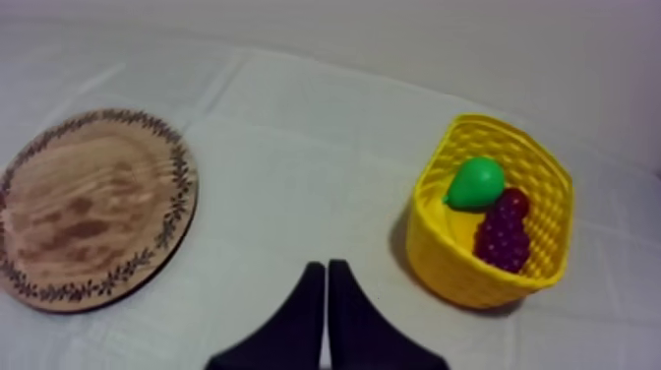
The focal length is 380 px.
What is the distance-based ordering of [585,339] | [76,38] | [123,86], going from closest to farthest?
[585,339] → [123,86] → [76,38]

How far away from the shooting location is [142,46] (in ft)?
1.92

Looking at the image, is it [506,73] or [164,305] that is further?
[506,73]

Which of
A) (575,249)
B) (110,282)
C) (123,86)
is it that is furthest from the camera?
(123,86)

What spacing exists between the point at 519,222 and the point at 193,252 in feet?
1.20

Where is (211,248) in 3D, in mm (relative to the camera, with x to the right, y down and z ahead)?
(-137, 66, 385)

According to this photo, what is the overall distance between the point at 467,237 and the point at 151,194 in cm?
38.2

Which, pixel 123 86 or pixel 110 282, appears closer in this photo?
pixel 110 282

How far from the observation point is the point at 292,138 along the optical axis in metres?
0.50

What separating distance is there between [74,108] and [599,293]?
2.676ft

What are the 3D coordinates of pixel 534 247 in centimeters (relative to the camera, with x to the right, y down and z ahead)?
(22.9, 7.3, 41.0)

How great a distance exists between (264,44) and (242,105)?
16.2cm

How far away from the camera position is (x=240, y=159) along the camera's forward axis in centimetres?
46.6

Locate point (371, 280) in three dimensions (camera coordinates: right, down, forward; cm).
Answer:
(3.1, 10.0, 39.5)

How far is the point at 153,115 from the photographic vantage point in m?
0.49

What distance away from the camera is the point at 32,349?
266 millimetres

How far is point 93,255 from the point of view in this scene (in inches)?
13.65

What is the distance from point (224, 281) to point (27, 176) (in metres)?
0.32

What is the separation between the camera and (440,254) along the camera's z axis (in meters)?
0.34

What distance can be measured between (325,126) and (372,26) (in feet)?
0.65

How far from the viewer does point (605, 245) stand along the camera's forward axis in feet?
1.59

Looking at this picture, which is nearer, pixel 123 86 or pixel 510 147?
pixel 510 147

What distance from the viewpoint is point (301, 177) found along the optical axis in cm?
46.6
